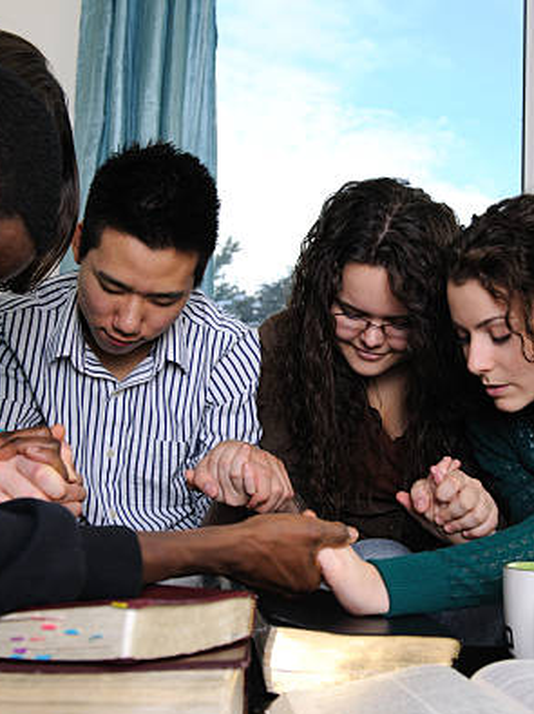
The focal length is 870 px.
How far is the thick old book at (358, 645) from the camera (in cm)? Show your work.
Edges: (262, 675), (459, 641)
Actual size ~ 16.0 cm
Apparent size = sqrt((459 - 262)**2 + (675 - 641)**2) = 200 px
Distance from the camera = focal length * actual size / apparent size = 870 * 16.0 / 200 = 69.6 cm
